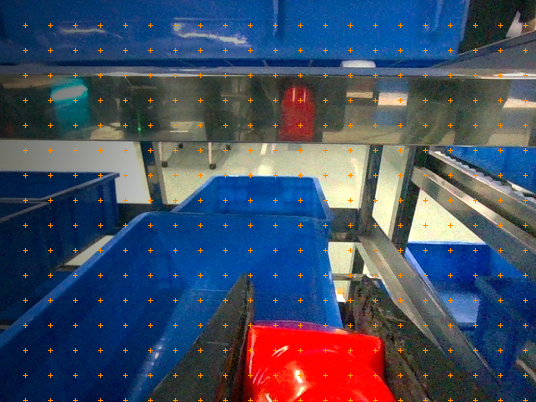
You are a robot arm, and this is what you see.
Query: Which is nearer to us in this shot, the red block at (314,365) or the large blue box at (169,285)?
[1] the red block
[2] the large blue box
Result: 1
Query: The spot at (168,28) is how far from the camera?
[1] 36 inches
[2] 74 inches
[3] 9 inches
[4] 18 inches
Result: 3
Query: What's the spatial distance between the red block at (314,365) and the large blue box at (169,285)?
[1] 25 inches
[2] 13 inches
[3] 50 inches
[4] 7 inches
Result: 1
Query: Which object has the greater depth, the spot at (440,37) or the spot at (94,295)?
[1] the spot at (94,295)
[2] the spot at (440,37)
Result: 1
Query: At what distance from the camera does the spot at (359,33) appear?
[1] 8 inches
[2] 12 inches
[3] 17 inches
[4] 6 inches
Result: 1
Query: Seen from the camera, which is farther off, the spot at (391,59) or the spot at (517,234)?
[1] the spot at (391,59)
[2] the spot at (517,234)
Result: 2
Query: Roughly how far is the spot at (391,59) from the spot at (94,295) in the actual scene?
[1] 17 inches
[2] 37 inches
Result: 1
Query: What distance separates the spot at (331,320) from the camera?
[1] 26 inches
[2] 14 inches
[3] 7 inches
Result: 2
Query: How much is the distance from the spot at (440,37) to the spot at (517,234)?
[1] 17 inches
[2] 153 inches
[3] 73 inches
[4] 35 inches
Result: 1
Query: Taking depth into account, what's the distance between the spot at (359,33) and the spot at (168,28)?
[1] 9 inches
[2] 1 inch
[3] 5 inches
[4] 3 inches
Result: 3
